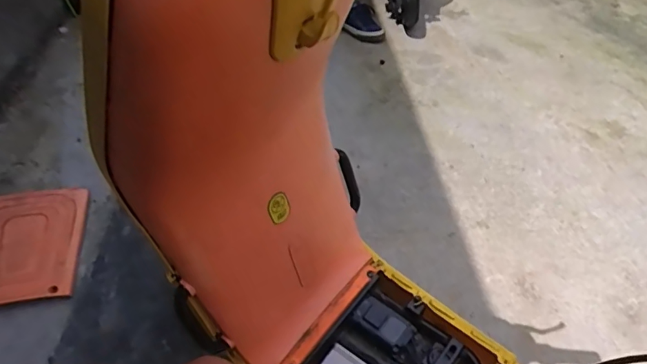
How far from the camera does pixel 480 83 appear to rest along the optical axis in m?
1.75

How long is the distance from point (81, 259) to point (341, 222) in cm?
71.3

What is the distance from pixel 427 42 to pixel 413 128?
56.6 centimetres

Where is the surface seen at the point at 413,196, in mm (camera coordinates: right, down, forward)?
(252, 41, 1318)

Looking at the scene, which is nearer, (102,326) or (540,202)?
(102,326)

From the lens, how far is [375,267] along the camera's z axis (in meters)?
0.83

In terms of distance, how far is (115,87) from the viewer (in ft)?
1.18

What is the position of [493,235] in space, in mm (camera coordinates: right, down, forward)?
(454, 143, 1257)

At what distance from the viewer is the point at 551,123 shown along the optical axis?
1.57 meters

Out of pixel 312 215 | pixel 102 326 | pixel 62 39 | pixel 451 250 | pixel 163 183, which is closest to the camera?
pixel 163 183

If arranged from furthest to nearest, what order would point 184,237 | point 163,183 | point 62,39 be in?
point 62,39 > point 184,237 > point 163,183

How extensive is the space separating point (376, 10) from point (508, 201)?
1.07 metres

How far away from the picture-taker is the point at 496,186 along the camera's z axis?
4.563ft

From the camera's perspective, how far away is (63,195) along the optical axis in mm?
1206

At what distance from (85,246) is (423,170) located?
3.064 feet

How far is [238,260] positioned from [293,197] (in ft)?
0.37

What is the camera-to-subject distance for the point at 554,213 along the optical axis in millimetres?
1317

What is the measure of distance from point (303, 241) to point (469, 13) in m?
1.74

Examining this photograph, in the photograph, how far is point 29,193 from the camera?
1.18m

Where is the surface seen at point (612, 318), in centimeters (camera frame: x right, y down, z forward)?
(65.0, 30.8, 105.9)

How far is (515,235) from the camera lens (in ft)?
4.10

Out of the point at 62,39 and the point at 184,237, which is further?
the point at 62,39
